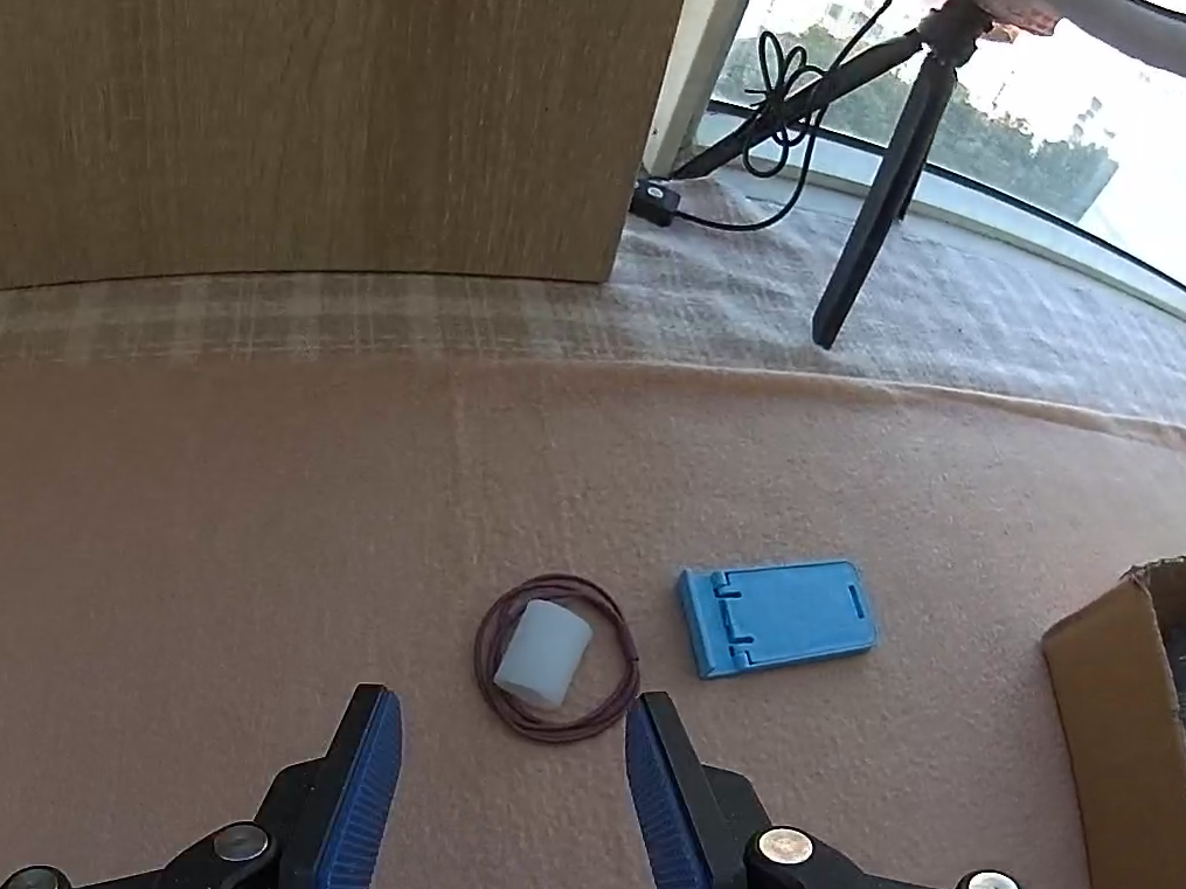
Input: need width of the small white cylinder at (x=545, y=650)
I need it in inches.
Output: 0.8 in
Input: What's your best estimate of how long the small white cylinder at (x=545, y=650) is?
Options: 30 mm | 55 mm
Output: 30 mm
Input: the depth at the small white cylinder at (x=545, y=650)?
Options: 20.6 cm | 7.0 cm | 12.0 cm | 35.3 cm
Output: 20.6 cm
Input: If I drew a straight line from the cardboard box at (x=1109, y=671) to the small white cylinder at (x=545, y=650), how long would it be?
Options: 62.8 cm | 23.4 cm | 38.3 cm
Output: 23.4 cm
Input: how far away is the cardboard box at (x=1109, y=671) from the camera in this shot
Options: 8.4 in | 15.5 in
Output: 8.4 in
